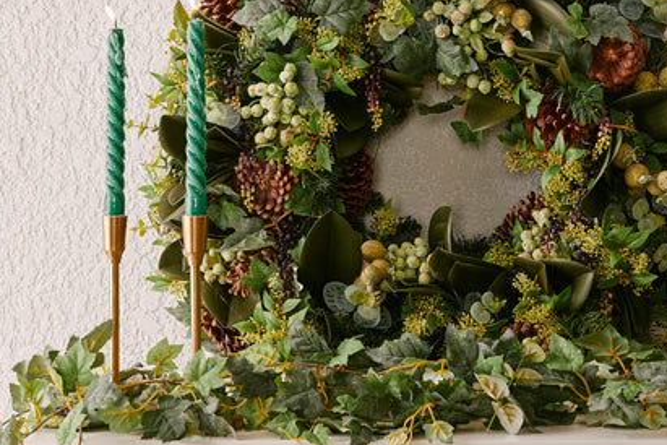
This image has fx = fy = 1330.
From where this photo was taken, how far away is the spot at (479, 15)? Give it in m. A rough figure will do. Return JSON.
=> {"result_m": 1.6}
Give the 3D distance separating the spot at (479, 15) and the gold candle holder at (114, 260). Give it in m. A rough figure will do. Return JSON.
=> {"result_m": 0.5}
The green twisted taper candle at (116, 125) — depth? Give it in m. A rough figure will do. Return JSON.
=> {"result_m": 1.5}
